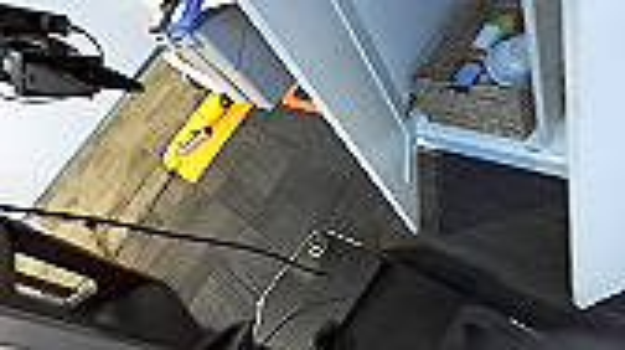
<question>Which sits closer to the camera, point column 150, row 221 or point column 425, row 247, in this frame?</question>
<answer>point column 425, row 247</answer>
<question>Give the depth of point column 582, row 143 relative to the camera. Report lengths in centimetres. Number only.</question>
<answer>32.8</answer>
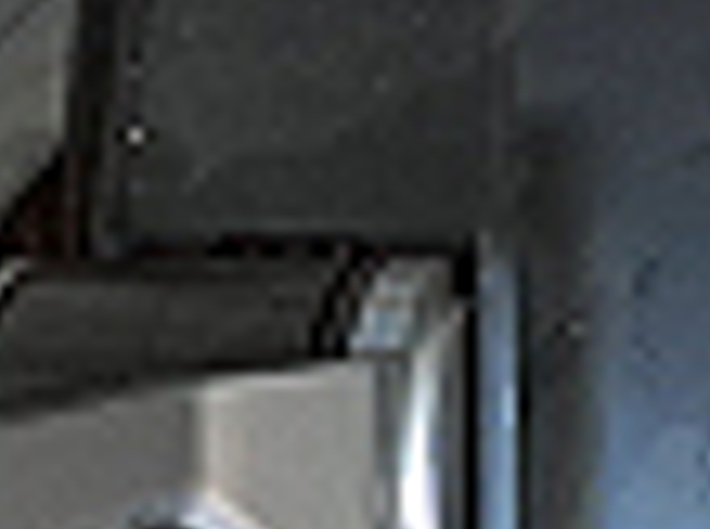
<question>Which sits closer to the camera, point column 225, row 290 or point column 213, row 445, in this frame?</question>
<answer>point column 213, row 445</answer>
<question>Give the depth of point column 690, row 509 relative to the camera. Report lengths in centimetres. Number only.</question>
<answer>38.4</answer>
